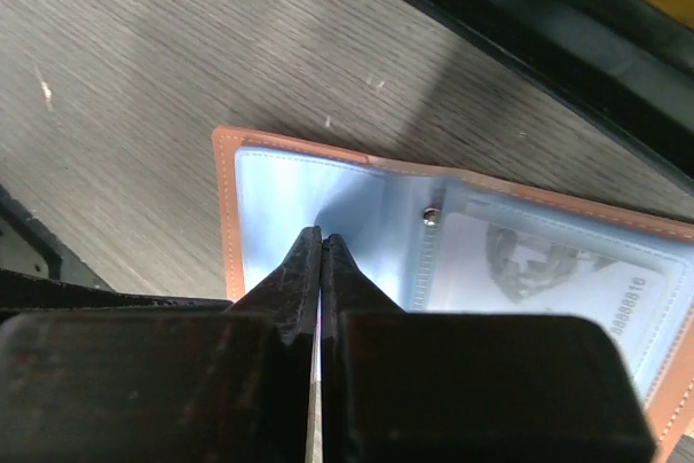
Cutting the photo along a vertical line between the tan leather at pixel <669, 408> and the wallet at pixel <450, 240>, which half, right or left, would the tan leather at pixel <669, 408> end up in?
Right
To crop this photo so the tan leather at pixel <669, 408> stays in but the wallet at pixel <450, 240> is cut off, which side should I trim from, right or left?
Left
